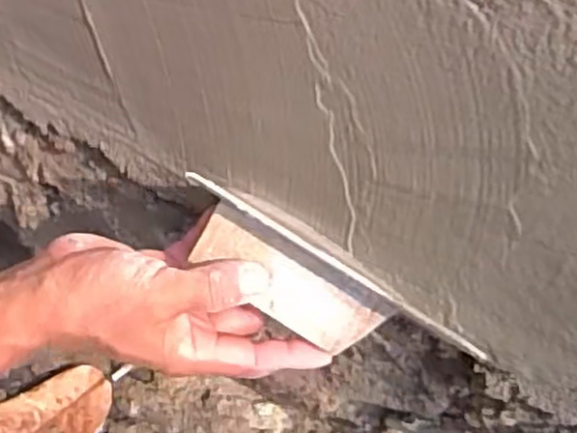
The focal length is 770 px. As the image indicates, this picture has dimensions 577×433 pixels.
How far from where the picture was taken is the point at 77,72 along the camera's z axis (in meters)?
0.441

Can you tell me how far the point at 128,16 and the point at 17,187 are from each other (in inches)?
12.06

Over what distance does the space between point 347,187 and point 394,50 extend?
0.325 feet

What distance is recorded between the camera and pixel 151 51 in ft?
1.278

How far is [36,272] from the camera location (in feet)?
1.217

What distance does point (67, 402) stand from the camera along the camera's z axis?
804mm

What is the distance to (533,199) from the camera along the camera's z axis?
332 mm

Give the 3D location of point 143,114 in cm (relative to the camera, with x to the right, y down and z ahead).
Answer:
(-8.5, -6.0, 44.2)

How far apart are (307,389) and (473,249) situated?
31.5cm

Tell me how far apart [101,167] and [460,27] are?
302 mm

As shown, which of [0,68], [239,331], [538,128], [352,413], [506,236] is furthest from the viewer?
[352,413]

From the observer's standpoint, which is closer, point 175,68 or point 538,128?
point 538,128

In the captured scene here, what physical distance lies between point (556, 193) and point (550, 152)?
0.87 inches

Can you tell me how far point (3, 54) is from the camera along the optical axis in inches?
18.42

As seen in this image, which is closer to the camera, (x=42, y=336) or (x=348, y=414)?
(x=42, y=336)

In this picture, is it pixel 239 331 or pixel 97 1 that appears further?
pixel 239 331

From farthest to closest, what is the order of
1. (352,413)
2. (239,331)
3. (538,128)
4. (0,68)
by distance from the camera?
(352,413)
(0,68)
(239,331)
(538,128)

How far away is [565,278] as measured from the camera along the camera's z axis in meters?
0.357

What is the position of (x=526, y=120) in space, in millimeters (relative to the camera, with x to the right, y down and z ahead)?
(88, -36, 304)

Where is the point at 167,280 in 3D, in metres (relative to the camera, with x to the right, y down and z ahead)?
(-0.060, 0.032, 0.373)

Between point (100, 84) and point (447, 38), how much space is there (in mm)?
222

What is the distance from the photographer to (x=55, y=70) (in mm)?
452

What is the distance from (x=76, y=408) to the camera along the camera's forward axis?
0.807 m
